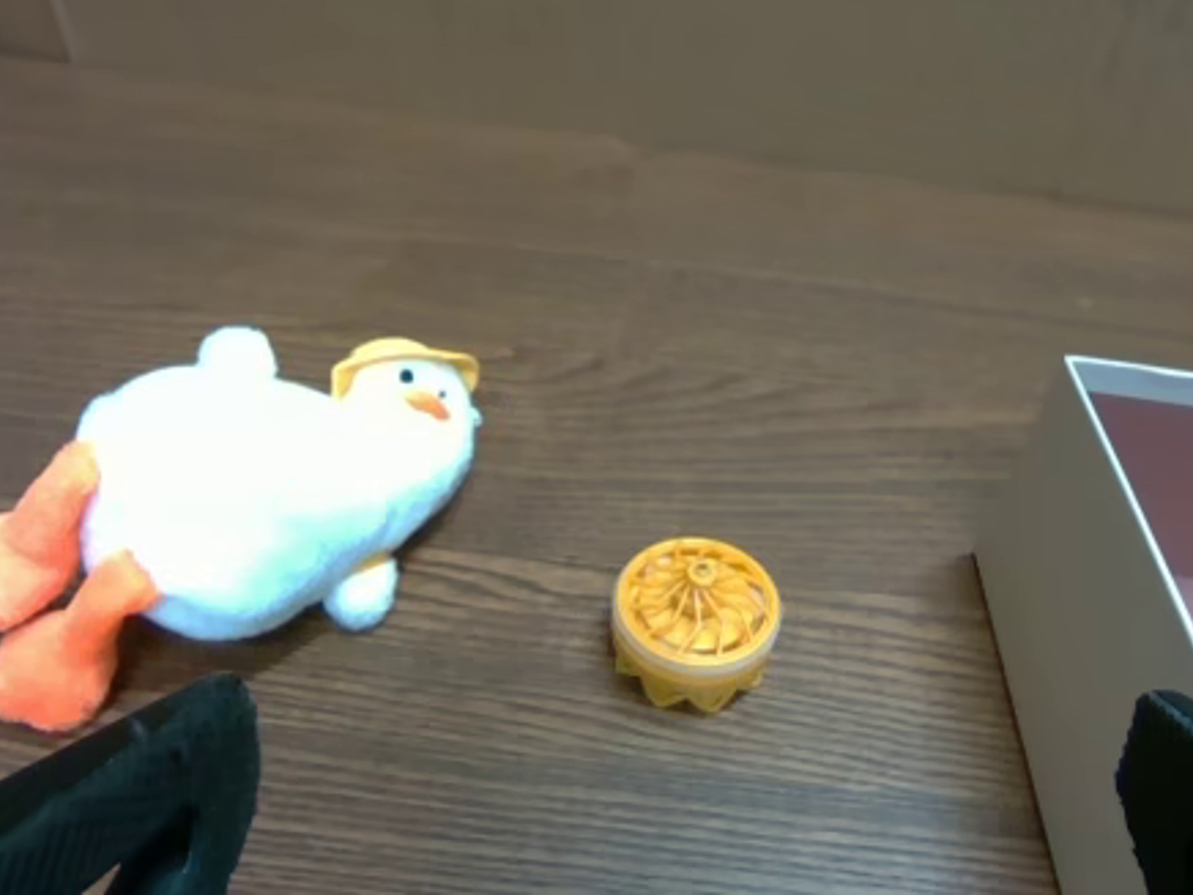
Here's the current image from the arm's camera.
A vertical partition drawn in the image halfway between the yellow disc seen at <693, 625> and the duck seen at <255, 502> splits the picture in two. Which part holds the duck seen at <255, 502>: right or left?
left
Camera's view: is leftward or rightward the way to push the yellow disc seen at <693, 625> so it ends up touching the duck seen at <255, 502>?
leftward
